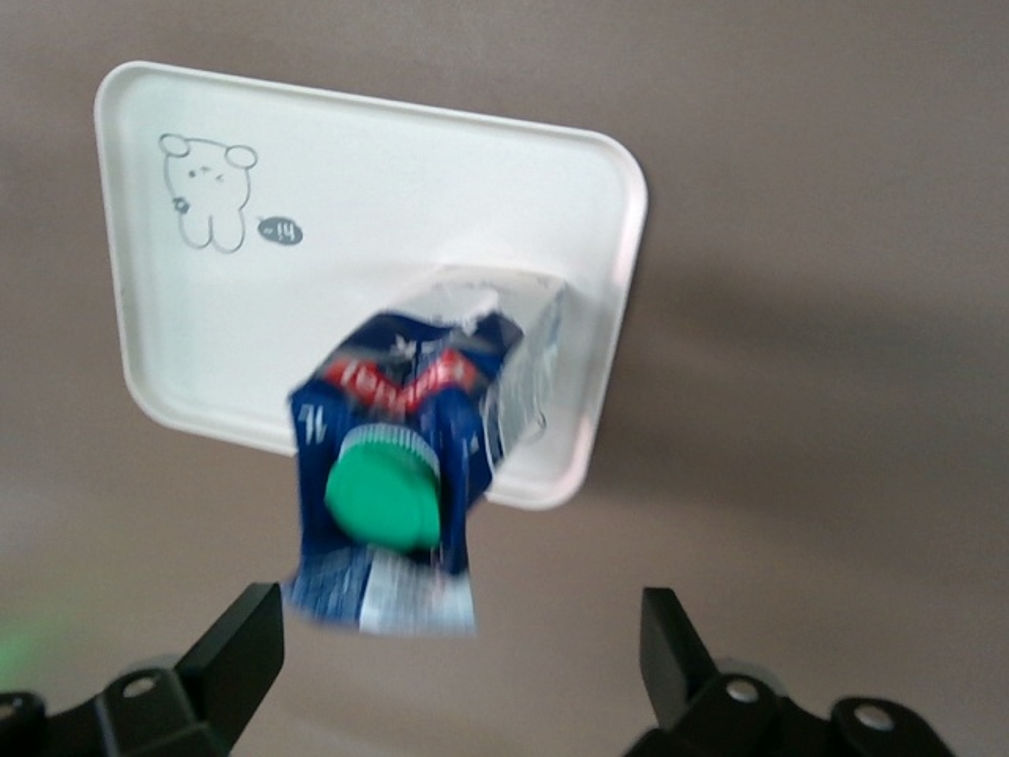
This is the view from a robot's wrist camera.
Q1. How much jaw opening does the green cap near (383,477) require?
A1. 33 millimeters

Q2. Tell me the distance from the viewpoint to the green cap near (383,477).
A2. 172 millimeters

